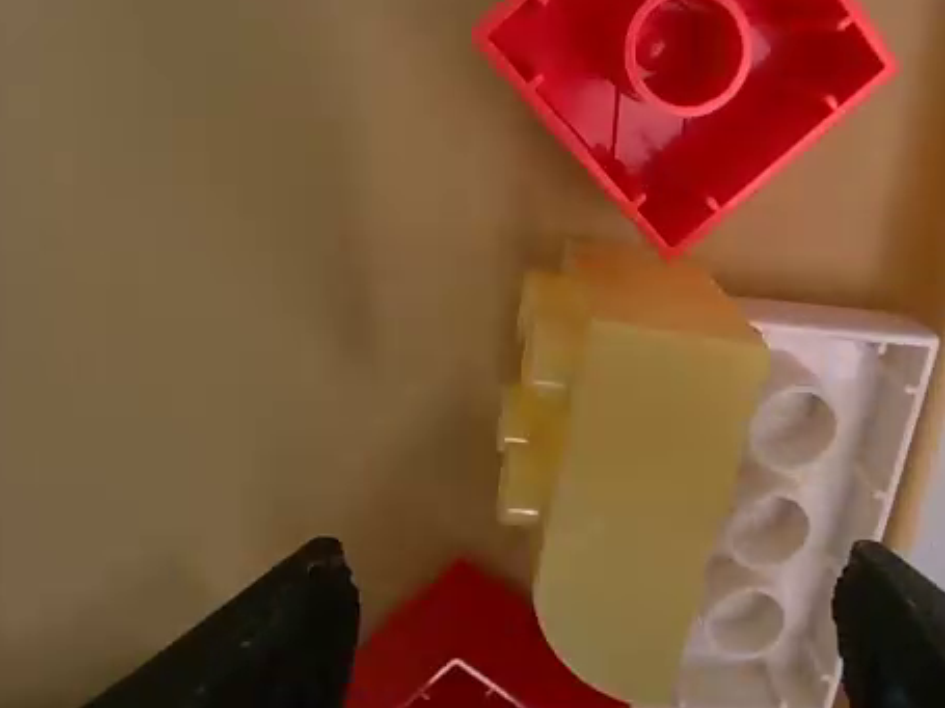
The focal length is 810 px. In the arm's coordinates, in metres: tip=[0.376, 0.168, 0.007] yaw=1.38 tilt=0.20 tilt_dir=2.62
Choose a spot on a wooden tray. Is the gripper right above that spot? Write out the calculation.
Wooden tray: at (223, 262)
Where the gripper would land: (593, 586)
Offset right in the image ≈ -0.046 m
Offset up in the image ≈ 0.035 m
Image right, in the arm's axes = (cos(yaw), sin(yaw)) = (cos(1.38), sin(1.38)) = (0.190, 0.982)
Image up, in the arm's axes = (-sin(yaw), cos(yaw)) = (-0.982, 0.190)
Move = offset right × image right + offset up × image up = -0.046 × (0.190, 0.982) + 0.035 × (-0.982, 0.190) = (-0.043, -0.039) m
New position = tip + move = (0.376, 0.168) + (-0.043, -0.039) = (0.333, 0.129) m
Distance to move = √((-0.043)² + (-0.039)²) = 0.058 m
Lined up (within 0.02 m)? 0.058 ≥ 0.02, so no
